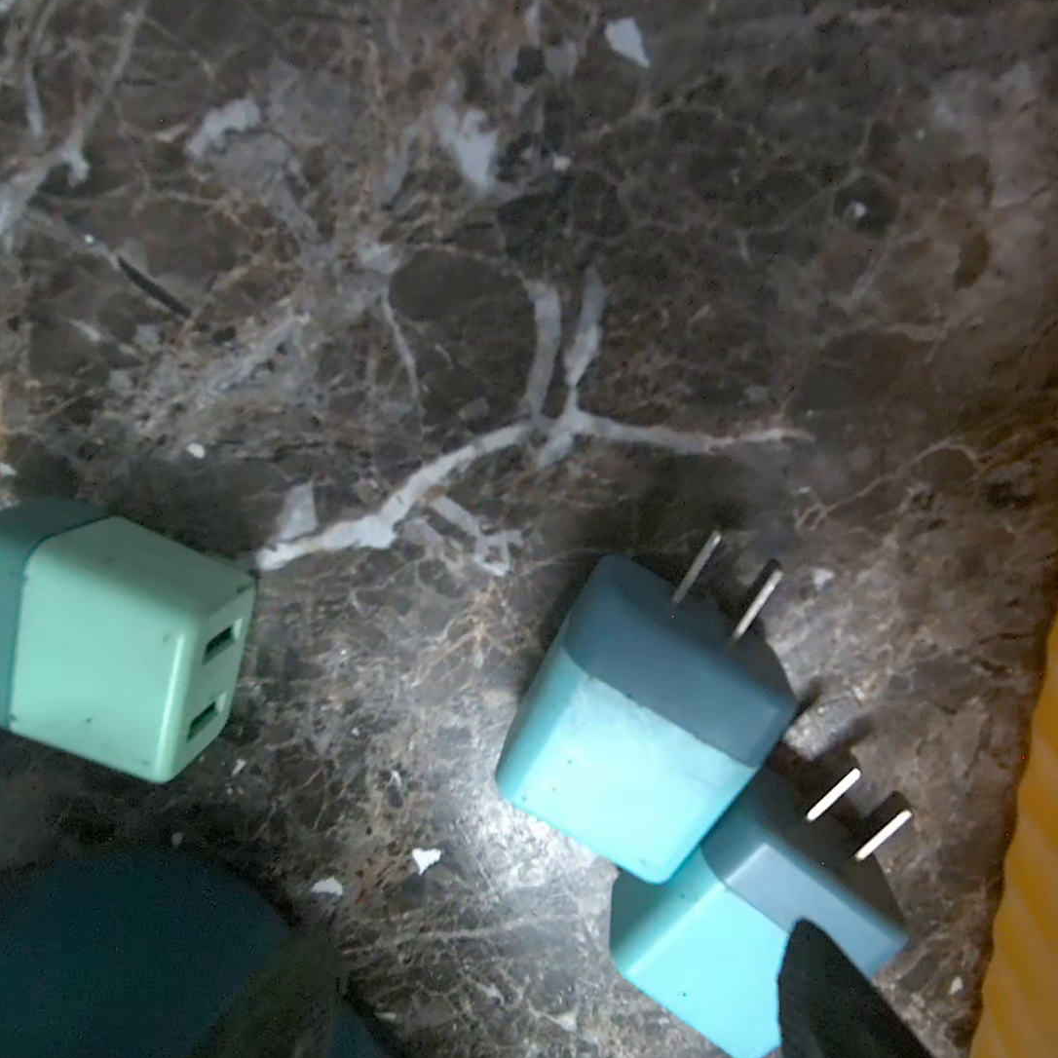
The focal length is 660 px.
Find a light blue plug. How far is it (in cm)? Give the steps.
Location: (654, 716)
Endpoints: (543, 663), (746, 784)
Size in pixels = √((746 - 543)² + (784 - 663)²) = 236 px
Real size ≈ 4.2 cm
Distance from the camera = focal length × real size / size in pixels = 660 × 4.2 / 236 = 11.7 cm
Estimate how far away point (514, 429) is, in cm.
13.3
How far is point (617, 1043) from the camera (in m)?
0.173
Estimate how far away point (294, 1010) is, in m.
0.077
